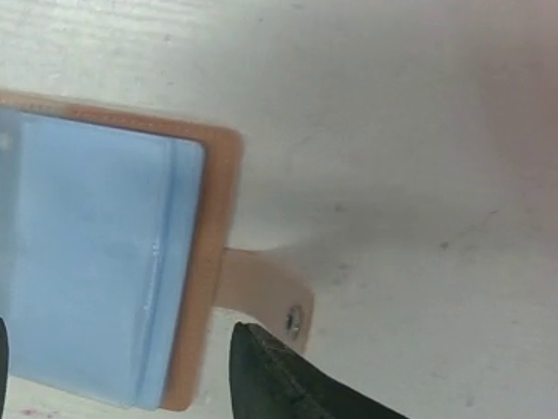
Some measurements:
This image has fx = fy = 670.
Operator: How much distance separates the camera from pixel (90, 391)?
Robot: 232 millimeters
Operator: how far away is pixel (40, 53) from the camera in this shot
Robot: 215 millimeters
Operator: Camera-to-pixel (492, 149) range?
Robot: 233 millimeters
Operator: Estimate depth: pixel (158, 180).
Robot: 217 millimeters
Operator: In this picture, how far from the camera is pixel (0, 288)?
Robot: 227 millimeters
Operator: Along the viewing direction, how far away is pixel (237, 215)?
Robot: 233 millimeters
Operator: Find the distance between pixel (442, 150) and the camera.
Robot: 233 millimeters
